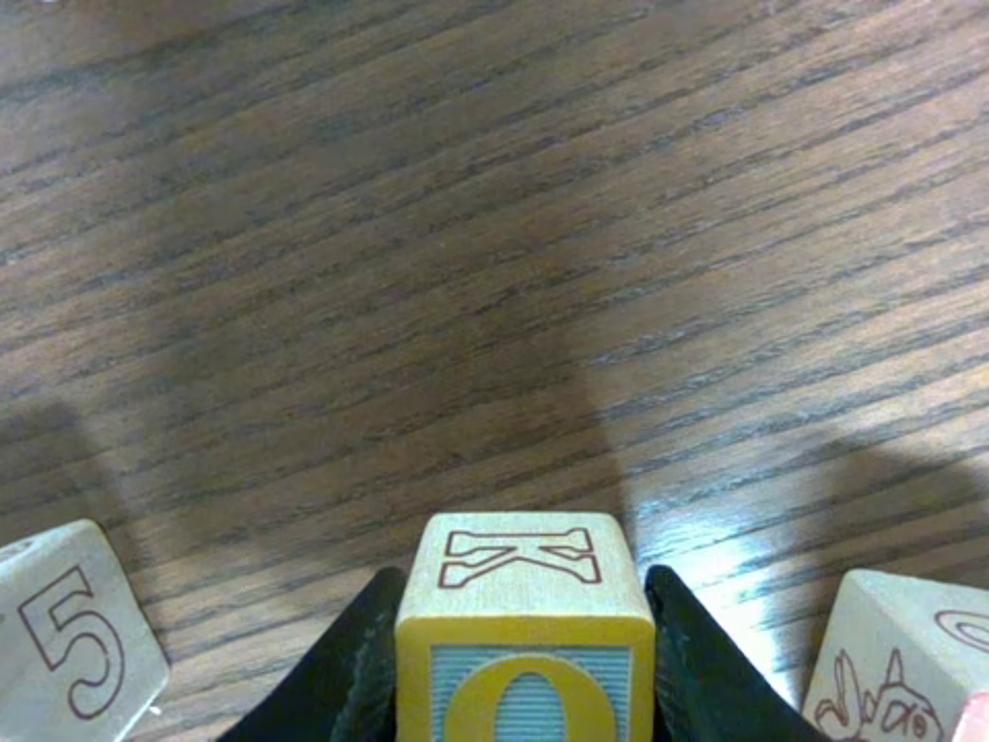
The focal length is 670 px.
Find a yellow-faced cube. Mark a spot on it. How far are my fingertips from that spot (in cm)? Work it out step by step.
Where the fingertips would meet: pixel (505, 608), depth ≈ 9.5 cm
Yellow-faced cube: pixel (522, 617), depth ≈ 7.1 cm
Forward = object depth - fingertip depth = 7.1 - 9.5 = -2.4 cm
Right of the fingertips ≈ 0.2 cm
Down from the fingertips ≈ -0.8 cm
Straight-line distance = sqrt(forward^2 + right^2 + down^2) = sqrt((-2.4)^2 + 0.2^2 + (-0.8)^2) = 2.5 cm
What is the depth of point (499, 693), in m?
0.071
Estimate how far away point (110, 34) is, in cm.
9.2
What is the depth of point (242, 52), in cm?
9.2
